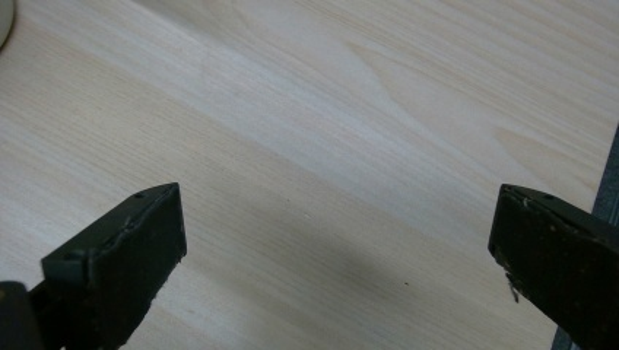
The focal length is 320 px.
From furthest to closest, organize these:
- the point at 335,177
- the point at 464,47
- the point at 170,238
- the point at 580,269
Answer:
the point at 464,47 → the point at 335,177 → the point at 170,238 → the point at 580,269

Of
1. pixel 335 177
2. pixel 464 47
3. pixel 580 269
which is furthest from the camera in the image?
pixel 464 47

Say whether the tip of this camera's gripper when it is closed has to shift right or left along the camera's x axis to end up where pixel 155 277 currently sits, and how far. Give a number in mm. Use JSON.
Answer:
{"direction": "left", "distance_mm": 46}

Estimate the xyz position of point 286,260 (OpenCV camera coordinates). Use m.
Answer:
(-0.010, 0.037, 0.137)

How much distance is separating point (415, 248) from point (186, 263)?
0.328 feet

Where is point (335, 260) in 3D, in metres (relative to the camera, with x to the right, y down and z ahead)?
(0.011, 0.037, 0.139)

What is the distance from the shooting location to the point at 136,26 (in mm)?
157

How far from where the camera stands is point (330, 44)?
0.163 meters

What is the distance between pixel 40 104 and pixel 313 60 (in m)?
0.129

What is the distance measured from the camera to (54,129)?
143 mm

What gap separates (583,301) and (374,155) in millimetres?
97

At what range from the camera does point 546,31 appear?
0.175 meters

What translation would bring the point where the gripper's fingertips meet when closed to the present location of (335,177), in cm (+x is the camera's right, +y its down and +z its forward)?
(0.3, -0.5, 3.4)

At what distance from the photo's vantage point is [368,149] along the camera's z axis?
0.495ft

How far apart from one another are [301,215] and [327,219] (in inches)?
0.47

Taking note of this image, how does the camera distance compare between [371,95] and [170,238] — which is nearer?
[170,238]

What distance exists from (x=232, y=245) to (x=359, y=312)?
61 millimetres

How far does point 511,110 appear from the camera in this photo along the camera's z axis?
0.161 m

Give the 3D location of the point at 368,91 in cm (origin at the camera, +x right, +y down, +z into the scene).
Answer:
(3.0, -4.2, 15.8)

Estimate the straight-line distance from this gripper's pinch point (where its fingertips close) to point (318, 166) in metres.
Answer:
0.037

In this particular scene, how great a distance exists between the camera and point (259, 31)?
0.161 meters

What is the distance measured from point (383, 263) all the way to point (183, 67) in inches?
5.18

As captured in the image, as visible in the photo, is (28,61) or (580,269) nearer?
(580,269)

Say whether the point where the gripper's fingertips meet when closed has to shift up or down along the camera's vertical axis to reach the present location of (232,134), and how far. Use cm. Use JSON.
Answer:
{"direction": "up", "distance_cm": 2.5}

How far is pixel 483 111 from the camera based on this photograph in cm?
16.0

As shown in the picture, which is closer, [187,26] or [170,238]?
[170,238]

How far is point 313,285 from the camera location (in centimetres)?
13.6
